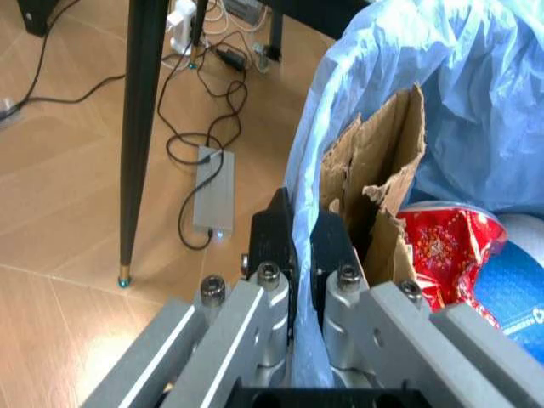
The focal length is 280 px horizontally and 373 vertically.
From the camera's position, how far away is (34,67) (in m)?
0.981

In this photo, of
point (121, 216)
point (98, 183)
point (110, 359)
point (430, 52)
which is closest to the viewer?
point (430, 52)

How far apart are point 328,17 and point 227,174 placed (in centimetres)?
77.5

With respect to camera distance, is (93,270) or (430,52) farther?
(93,270)

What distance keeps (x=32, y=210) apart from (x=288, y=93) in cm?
107.5

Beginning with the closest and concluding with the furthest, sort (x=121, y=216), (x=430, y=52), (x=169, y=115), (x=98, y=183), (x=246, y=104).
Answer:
1. (x=430, y=52)
2. (x=121, y=216)
3. (x=98, y=183)
4. (x=169, y=115)
5. (x=246, y=104)

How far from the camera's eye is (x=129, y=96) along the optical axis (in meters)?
0.426

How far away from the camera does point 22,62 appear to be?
0.974 meters

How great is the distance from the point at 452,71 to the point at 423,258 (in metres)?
0.073

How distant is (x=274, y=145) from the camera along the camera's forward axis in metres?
1.213

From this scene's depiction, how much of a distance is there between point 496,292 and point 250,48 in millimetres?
1441

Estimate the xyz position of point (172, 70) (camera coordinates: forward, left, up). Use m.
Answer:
(1.186, 0.423, 0.443)

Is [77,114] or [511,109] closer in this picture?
[511,109]

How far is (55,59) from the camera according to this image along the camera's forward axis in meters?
1.022

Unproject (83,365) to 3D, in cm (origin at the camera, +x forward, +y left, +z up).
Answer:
(69.3, 47.1, -30.0)

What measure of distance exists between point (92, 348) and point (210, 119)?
2.408 ft

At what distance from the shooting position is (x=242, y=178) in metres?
1.086

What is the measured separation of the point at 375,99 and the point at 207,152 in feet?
3.097

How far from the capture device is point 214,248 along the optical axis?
36.71 inches

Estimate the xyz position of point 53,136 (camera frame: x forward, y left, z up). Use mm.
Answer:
(905, 715, 177)

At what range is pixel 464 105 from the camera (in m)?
0.149

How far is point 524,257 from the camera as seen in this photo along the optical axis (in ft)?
0.492

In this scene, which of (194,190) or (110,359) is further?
(194,190)
